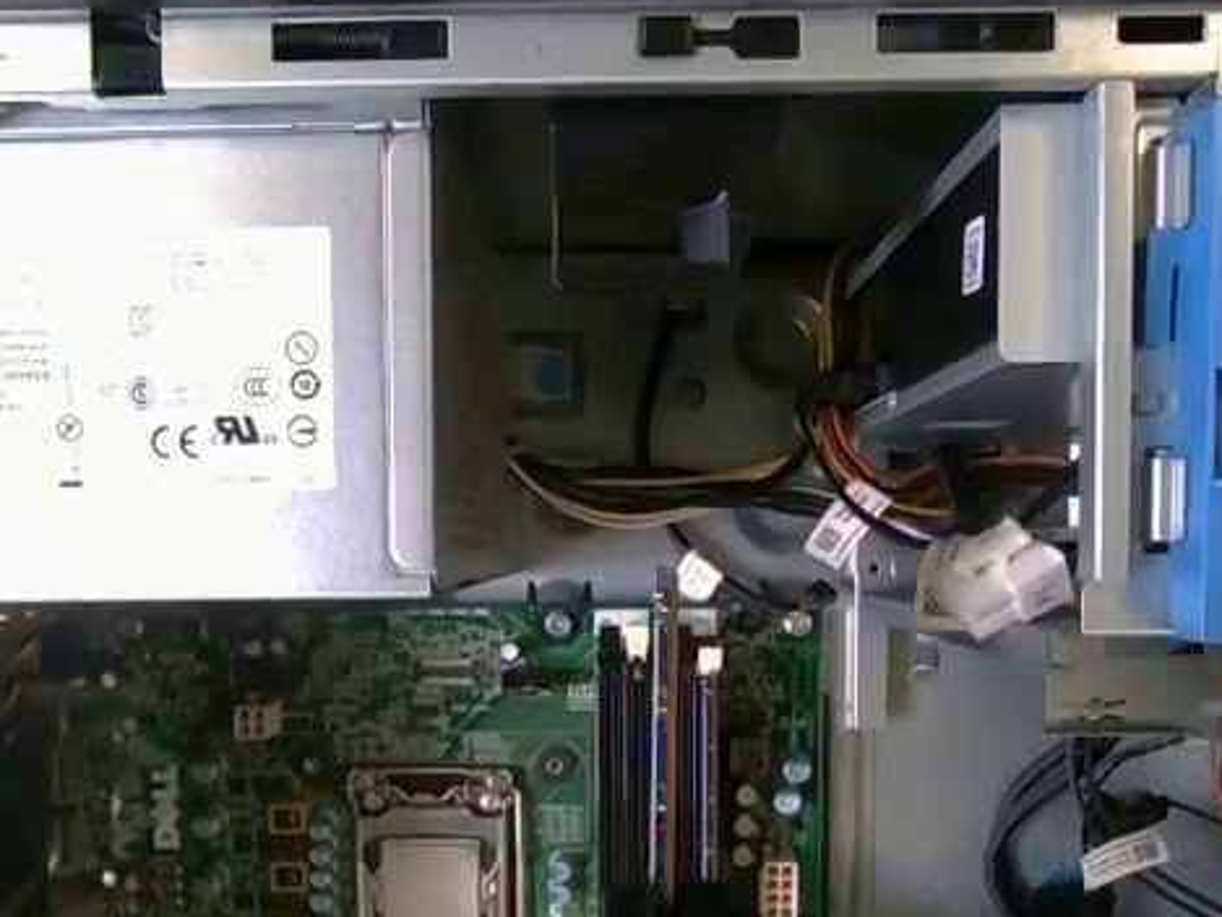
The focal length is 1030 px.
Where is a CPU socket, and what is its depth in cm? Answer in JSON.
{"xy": [436, 824], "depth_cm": 31.3}
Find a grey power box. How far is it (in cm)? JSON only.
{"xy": [105, 363], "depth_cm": 16.9}
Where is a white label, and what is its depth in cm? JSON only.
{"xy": [1142, 850], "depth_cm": 28.4}
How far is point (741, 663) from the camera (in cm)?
31.3
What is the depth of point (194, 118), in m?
0.165
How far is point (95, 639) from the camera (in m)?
0.315
